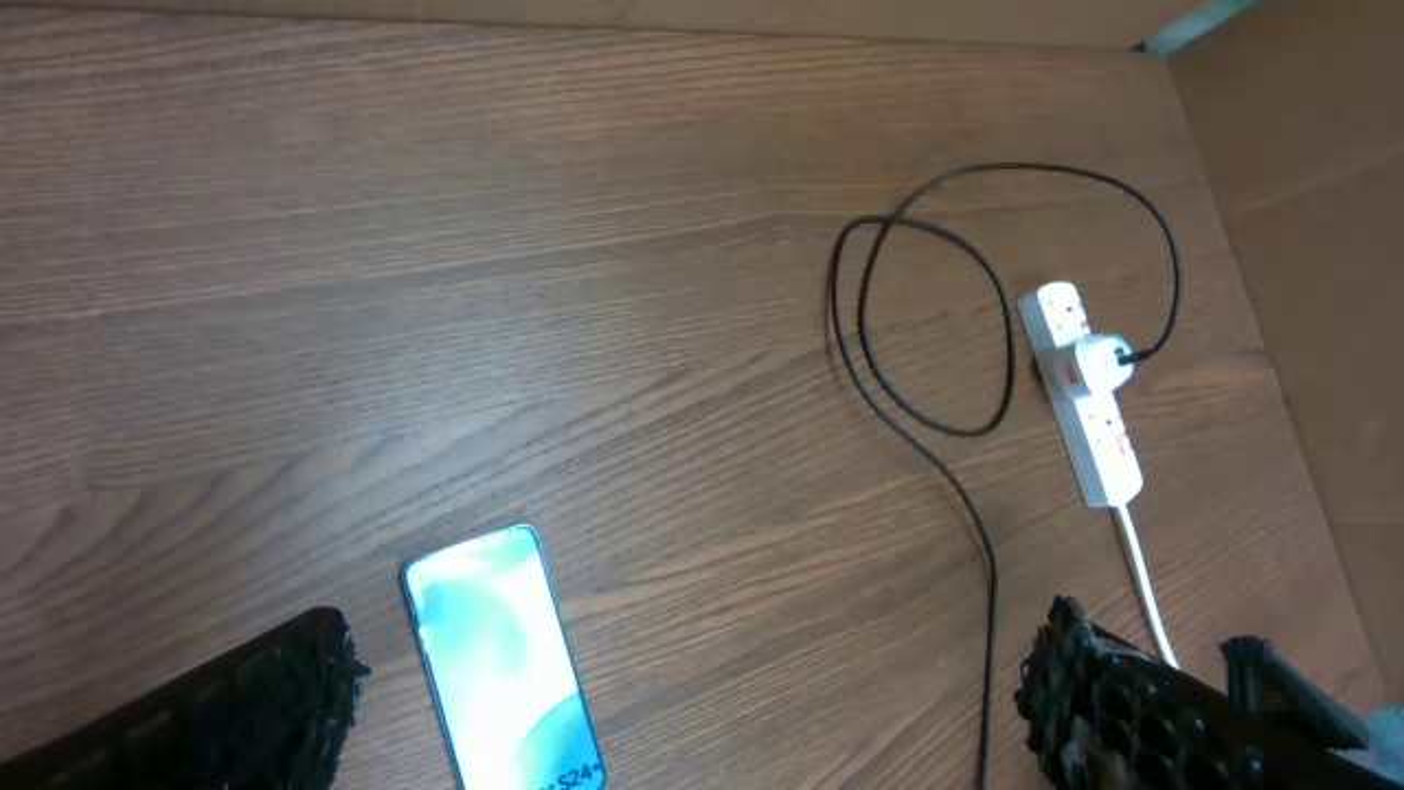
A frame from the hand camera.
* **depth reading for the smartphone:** 395 mm.
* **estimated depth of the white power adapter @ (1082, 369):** 607 mm.
